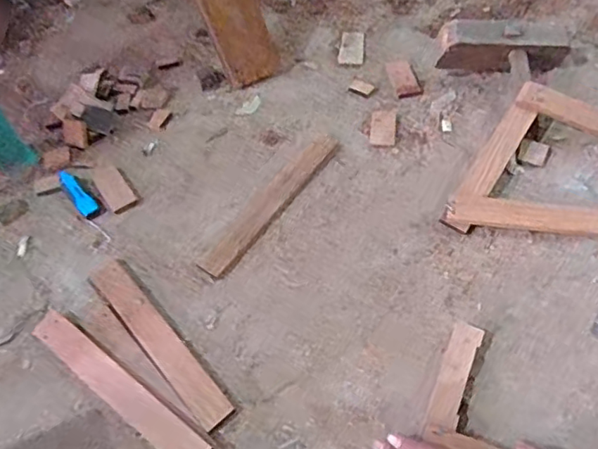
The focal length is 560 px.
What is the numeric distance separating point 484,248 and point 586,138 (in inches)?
8.98

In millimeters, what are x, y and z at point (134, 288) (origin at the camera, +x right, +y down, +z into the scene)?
(-192, 74, 658)

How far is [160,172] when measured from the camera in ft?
2.550

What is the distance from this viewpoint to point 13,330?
64.9 centimetres

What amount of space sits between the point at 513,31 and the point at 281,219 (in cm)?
42.3

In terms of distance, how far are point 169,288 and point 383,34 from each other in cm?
55.3

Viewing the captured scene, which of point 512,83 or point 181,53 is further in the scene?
point 181,53

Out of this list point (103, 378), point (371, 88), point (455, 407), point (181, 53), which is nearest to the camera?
point (455, 407)

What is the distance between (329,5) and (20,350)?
72.9cm

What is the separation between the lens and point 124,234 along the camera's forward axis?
72.2 cm

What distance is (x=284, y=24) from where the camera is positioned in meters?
0.963

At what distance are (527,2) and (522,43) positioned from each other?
0.200 meters

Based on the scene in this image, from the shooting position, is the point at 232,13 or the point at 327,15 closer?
the point at 232,13

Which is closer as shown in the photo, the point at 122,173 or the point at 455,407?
the point at 455,407

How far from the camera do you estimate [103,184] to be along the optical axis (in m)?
0.766

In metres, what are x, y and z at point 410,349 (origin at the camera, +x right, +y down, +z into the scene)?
(0.120, 0.135, 0.608)

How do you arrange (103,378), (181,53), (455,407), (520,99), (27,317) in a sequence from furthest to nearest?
(181,53) > (520,99) > (27,317) > (103,378) > (455,407)

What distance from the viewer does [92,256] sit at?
706mm

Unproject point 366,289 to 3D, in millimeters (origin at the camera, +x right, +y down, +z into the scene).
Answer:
(78, 75, 652)

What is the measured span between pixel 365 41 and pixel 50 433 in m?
0.716

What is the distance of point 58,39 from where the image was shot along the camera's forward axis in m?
0.982

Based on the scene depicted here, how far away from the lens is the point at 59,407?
0.591 meters

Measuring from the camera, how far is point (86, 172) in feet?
2.556
